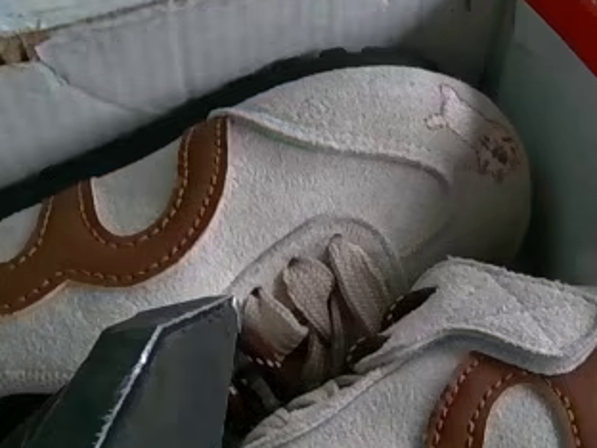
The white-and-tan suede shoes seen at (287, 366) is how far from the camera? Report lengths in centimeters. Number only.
14.1
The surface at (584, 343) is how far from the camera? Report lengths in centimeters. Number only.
12.8
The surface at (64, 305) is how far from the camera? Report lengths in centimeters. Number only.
13.1
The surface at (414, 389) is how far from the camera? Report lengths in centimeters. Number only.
12.5
